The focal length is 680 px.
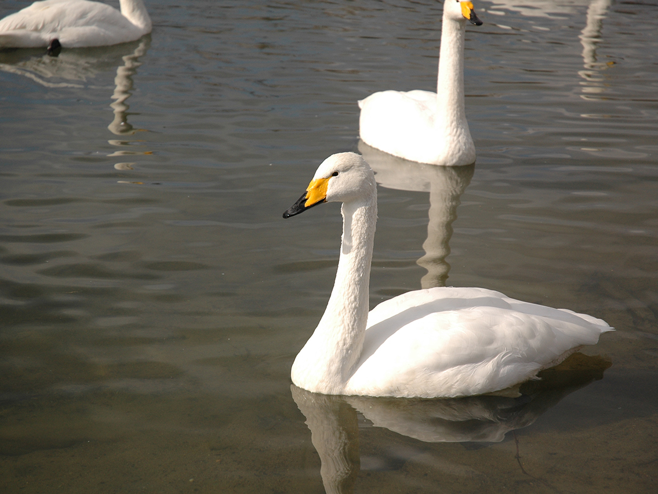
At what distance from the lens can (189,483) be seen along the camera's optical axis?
3.98m

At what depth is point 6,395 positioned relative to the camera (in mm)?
4603

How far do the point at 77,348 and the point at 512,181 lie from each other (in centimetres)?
561

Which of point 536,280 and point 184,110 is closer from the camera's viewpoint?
point 536,280

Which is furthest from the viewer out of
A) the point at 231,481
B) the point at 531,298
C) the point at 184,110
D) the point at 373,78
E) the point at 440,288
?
the point at 373,78

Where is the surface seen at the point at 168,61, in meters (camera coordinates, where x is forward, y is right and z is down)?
(12.58, -2.96, -3.41)

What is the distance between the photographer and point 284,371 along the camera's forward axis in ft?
16.4

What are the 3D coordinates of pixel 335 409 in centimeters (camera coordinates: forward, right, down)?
(463, 5, 110)

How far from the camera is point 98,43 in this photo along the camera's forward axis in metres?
13.5

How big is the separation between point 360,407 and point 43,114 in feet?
23.9

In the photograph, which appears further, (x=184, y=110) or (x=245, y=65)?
(x=245, y=65)

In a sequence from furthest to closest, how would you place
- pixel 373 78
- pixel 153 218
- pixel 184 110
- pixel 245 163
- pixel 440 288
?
1. pixel 373 78
2. pixel 184 110
3. pixel 245 163
4. pixel 153 218
5. pixel 440 288

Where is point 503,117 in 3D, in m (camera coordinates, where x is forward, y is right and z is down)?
(10.78, 2.75, -2.03)

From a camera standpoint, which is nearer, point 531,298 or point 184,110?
point 531,298

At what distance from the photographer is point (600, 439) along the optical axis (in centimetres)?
444

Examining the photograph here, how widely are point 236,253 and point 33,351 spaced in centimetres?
211

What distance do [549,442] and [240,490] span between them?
78.2 inches

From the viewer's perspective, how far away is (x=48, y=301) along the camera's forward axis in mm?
5638

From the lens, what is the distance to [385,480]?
405 cm

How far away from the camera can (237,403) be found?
461 centimetres

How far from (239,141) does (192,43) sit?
5.36 meters

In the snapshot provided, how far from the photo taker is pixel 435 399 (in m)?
4.74

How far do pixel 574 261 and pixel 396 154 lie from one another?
11.0 feet
